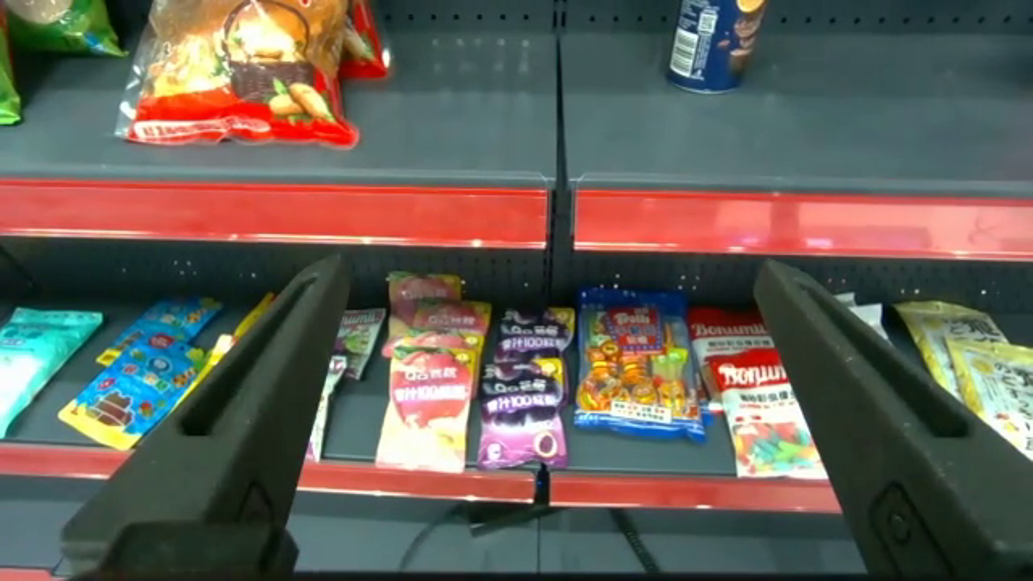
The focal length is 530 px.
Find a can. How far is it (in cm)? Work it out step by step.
Pixel: (719, 23)
Edges: (674, 33), (751, 51)
Span in the image = sqrt((751 - 674)^2 + (51 - 33)^2) = 79 px
Real span ≈ 6.4 cm
Distance from the camera = focal length * real span / span in the image = 530 * 6.4 / 79 = 42.9 cm
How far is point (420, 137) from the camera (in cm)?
39.6
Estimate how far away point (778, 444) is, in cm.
64.1
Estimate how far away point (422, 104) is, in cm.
43.9
